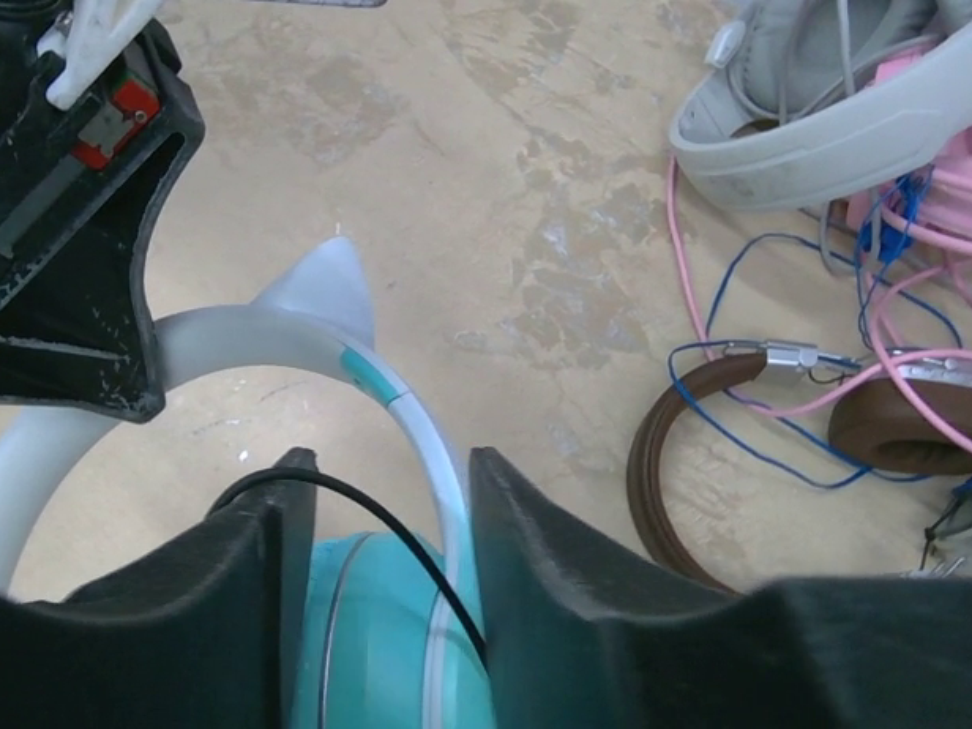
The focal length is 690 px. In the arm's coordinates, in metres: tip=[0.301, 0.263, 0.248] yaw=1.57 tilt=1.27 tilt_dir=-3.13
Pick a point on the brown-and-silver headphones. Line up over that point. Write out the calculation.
Brown-and-silver headphones: pixel (881, 433)
Spot straight below the gripper: (414, 576)
Offset right in the image ~ 0.237 m
Offset up in the image ~ 0.063 m
Image right, in the arm's axes = (cos(yaw), sin(yaw)) = (cos(1.57), sin(1.57)) = (0.001, 1.000)
Image up, in the arm's axes = (-sin(yaw), cos(yaw)) = (-1.000, 0.001)
Move = offset right * image right + offset up * image up = 0.237 * (0.001, 1.000) + 0.063 * (-1.000, 0.001) = (-0.063, 0.237) m
Target = tip + move = (0.301, 0.263) + (-0.063, 0.237) = (0.238, 0.500) m
Distance to move = sqrt((-0.063)**2 + 0.237**2) = 0.245 m
Lined up already (within 0.02 m)? 0.245 >= 0.02, so no
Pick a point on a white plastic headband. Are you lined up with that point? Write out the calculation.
White plastic headband: pixel (792, 166)
Spot straight below the gripper: (414, 576)
Offset right in the image ~ 0.186 m
Offset up in the image ~ 0.179 m
Image right, in the arm's axes = (cos(yaw), sin(yaw)) = (cos(1.57), sin(1.57)) = (0.001, 1.000)
Image up, in the arm's axes = (-sin(yaw), cos(yaw)) = (-1.000, 0.001)
Move = offset right * image right + offset up * image up = 0.186 * (0.001, 1.000) + 0.179 * (-1.000, 0.001) = (-0.179, 0.186) m
Target = tip + move = (0.301, 0.263) + (-0.179, 0.186) = (0.122, 0.449) m
Distance to move = sqrt((-0.179)**2 + 0.186**2) = 0.258 m
Lined up (within 0.02 m)? 0.258 >= 0.02, so no
